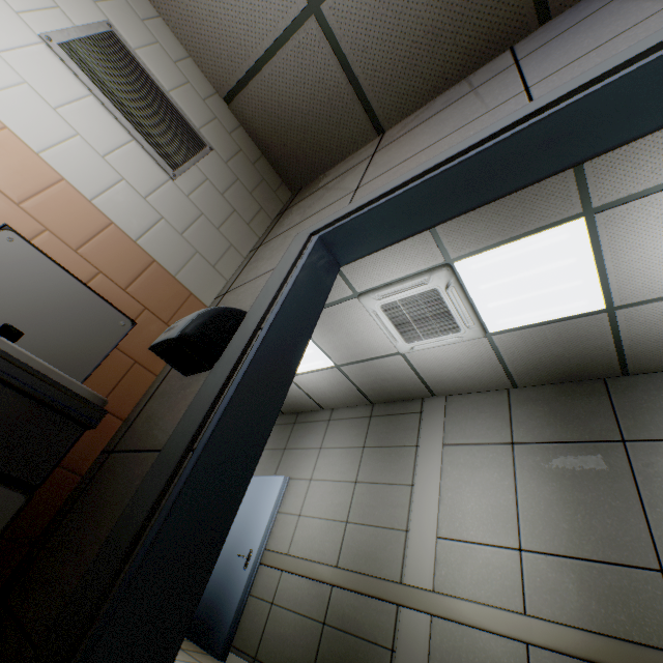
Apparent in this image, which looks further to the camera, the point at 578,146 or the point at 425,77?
the point at 425,77

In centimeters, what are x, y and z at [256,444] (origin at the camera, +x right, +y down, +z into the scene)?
(-25, 37, 109)

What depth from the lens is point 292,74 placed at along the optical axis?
2.22m

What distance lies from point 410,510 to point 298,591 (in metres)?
1.63

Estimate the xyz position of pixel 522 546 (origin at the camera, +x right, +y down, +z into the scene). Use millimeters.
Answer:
(1696, 1907, 2941)

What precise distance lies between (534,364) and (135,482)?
377 centimetres

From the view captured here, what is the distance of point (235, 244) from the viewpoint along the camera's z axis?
7.38 ft

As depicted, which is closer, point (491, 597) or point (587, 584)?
point (587, 584)

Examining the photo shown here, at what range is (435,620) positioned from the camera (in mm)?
2957

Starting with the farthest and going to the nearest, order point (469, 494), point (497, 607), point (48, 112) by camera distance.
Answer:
point (469, 494) > point (497, 607) > point (48, 112)

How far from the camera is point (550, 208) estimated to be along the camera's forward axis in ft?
7.86

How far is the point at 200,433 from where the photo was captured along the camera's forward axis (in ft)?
3.28

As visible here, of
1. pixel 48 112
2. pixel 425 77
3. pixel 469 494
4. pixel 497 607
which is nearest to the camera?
pixel 48 112

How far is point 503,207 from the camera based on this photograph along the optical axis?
248 cm

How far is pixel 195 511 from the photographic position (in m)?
0.89

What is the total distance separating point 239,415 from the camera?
1062 millimetres

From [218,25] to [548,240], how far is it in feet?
9.06

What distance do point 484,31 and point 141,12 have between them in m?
2.08

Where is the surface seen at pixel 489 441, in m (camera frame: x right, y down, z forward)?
(1.77, 1.24, 3.72)

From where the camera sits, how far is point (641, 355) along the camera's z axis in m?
3.11

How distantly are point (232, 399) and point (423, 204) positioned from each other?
107cm

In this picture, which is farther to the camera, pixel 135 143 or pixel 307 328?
pixel 135 143

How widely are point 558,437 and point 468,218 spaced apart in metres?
2.42
